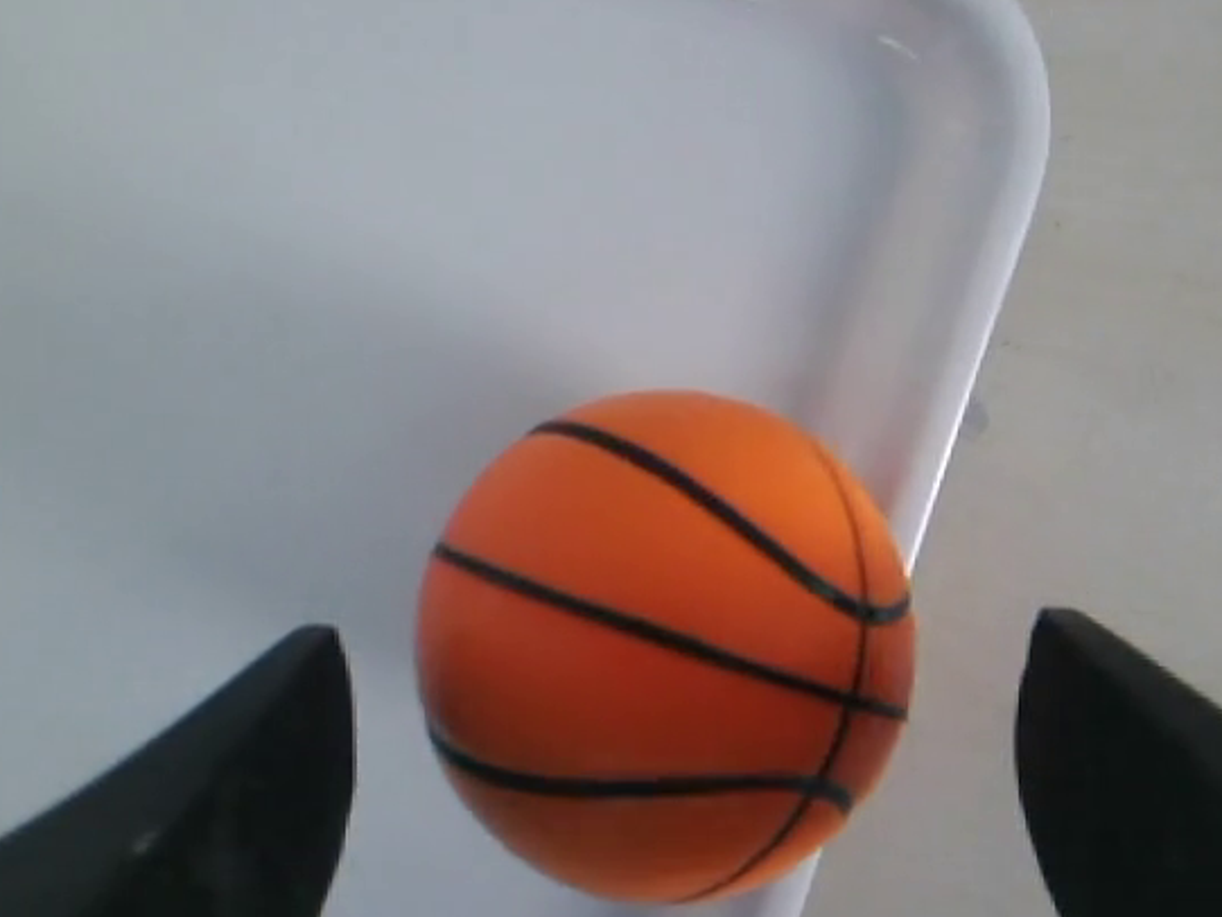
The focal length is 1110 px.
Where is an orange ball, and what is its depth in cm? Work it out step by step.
Location: (667, 624)
Endpoints: (666, 391), (666, 902)
Span in the image = 902 - 391 = 511 px
Actual span: about 5.4 cm
Distance from the camera = focal length * actual span / span in the image = 1110 * 5.4 / 511 = 11.7 cm
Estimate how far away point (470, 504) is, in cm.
12.2
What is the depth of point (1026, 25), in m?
0.16
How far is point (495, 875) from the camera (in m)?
0.17
